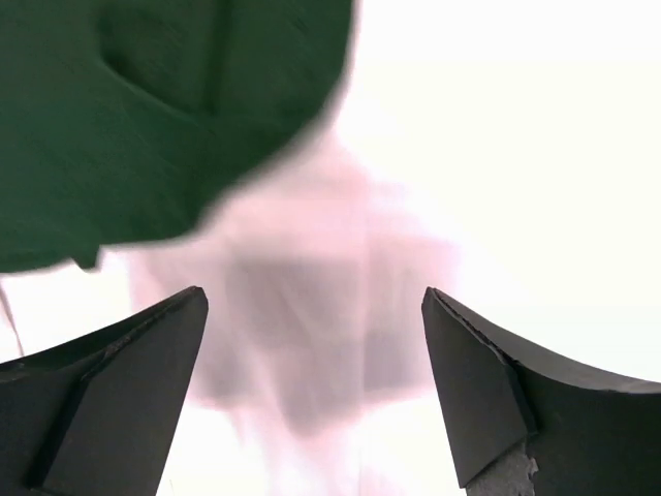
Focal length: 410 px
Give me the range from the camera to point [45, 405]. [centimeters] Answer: Depth: 6.7 cm.
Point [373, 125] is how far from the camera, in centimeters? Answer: It's about 17.4 cm away.
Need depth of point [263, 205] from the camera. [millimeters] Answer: Close to 179 mm.
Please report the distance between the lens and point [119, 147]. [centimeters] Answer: 16.7 cm, roughly.
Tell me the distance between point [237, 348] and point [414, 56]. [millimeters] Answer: 154 mm or so.
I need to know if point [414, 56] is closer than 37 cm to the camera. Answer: yes
